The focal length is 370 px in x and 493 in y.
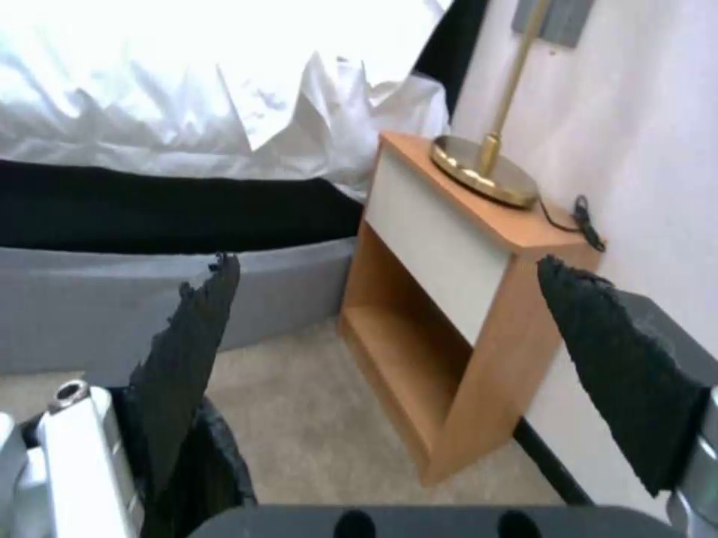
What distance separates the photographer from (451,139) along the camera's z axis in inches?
32.45

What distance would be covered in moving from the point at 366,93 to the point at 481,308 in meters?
0.469

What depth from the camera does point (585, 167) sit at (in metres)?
0.786

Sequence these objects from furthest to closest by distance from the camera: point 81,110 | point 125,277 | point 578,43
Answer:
point 578,43
point 125,277
point 81,110

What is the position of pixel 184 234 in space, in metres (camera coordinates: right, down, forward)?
(-0.349, -0.053, 0.721)

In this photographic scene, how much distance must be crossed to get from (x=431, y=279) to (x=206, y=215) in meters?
0.458

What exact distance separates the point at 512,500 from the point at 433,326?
0.378 m

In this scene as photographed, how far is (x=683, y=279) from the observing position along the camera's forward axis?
0.659m

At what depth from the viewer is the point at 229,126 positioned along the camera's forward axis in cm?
64.5

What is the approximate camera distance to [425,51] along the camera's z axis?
98.8cm

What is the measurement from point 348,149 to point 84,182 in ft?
1.674

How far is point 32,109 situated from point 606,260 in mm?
1016

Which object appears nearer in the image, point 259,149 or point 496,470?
point 259,149

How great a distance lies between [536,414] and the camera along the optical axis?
34.81 inches

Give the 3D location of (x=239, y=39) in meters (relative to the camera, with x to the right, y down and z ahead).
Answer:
(-0.199, -0.286, 0.599)

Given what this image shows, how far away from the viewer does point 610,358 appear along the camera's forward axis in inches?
3.67

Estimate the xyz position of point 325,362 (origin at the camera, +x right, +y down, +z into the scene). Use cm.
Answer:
(-8.6, 17.6, 91.7)

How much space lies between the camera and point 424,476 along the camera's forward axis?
753 mm

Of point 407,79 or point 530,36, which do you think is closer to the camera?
point 530,36

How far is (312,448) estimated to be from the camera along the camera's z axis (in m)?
0.742

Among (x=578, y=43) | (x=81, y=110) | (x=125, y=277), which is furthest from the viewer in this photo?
(x=578, y=43)

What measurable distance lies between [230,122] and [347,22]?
37.4 cm

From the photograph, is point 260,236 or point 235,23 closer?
point 235,23
